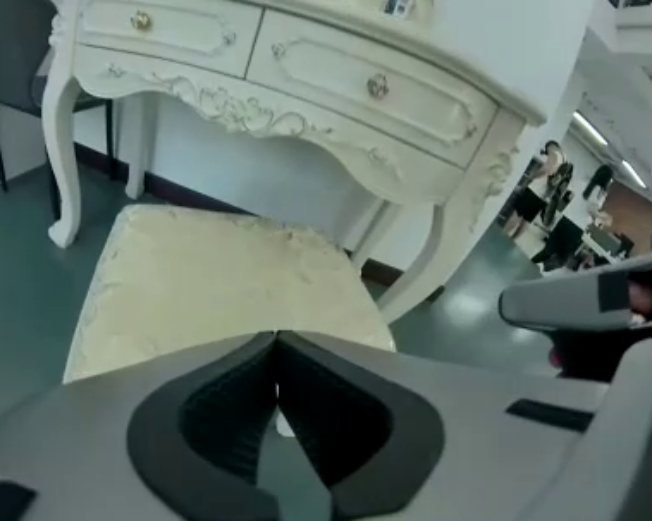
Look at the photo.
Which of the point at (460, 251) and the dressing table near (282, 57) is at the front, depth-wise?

dressing table near (282, 57)

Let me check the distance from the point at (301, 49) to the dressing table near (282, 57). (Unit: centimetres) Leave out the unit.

3.2

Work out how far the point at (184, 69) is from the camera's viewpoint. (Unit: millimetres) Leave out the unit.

306

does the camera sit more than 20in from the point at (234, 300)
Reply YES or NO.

NO

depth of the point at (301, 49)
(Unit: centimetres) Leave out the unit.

30.0

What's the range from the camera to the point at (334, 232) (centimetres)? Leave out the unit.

99.4

